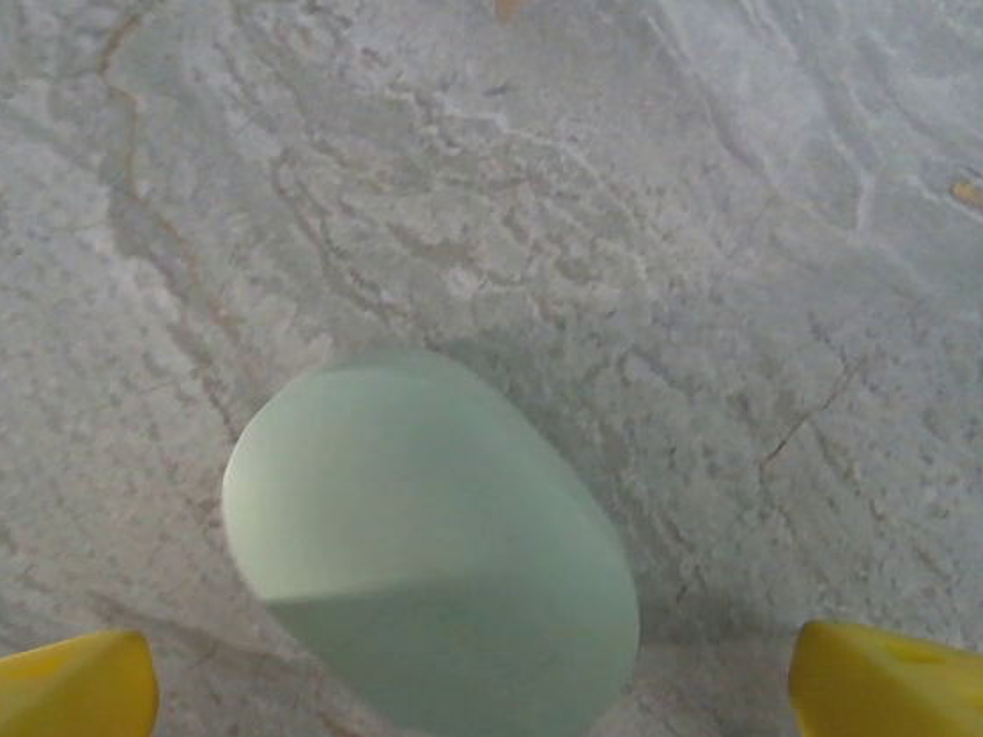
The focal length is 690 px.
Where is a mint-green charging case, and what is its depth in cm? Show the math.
Position in the image: (429, 548)
Endpoints: (276, 394), (598, 716)
Size in the image = √((598 - 276)² + (716 - 394)²) = 455 px
Physical size ≈ 5.9 cm
Distance from the camera = focal length · physical size / size in the image = 690 · 5.9 / 455 = 8.9 cm
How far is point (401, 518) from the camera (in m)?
0.086
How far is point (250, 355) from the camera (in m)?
0.107
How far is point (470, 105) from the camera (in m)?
0.096
